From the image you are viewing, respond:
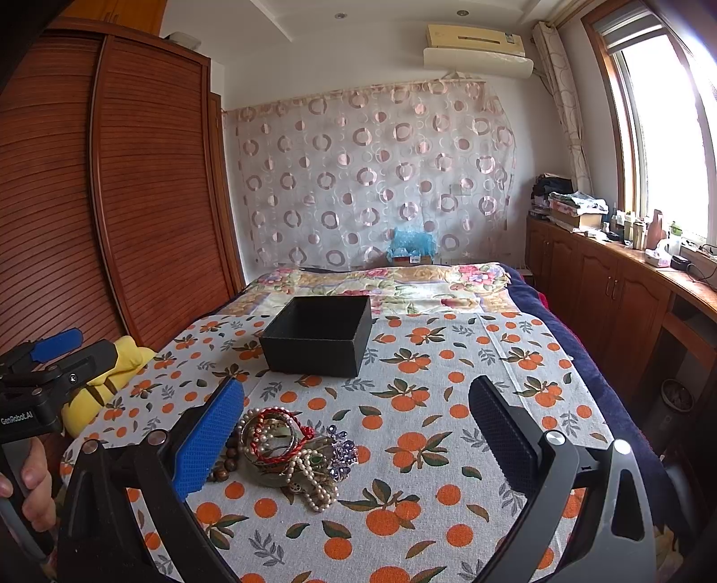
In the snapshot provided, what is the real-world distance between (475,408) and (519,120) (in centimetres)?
242.9

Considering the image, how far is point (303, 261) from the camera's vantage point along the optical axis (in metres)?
2.327

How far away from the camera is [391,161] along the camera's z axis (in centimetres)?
190.3

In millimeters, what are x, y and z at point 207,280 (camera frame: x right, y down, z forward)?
(-745, -106, 1229)

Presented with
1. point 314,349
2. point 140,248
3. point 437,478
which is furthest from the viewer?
point 140,248

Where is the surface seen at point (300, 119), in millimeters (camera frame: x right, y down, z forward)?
(-457, -1460, 1832)

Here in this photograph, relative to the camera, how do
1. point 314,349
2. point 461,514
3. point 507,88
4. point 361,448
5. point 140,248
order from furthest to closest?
point 507,88 > point 140,248 > point 314,349 > point 361,448 > point 461,514

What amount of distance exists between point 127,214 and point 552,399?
1.240 m

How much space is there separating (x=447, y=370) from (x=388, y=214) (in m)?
1.930

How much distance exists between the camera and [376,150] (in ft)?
6.164

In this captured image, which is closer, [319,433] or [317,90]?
[319,433]

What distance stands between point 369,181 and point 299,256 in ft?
2.811

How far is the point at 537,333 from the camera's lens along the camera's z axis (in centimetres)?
36.5

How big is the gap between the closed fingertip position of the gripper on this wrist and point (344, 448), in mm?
137

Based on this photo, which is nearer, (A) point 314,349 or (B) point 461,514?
(B) point 461,514

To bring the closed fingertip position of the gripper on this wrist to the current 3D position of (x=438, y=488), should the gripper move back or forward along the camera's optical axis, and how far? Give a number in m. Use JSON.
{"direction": "forward", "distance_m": 0.059}

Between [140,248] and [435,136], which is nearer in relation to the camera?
[140,248]

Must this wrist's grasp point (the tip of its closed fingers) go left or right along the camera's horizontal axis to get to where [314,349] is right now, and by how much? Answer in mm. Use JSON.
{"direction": "left", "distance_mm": 53}

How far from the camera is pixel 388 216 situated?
2097 millimetres

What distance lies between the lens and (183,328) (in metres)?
1.053

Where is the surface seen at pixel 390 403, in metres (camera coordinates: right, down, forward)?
(0.037, 0.113, 0.292)

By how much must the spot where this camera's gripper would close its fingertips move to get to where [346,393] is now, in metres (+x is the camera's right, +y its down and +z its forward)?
(-0.013, 0.072, 0.185)

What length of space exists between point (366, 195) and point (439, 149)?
682mm

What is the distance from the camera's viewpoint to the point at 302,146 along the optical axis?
1.924 m

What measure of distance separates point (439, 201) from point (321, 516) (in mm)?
2146

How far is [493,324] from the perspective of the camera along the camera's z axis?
408 millimetres

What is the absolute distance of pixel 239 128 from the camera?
1.892m
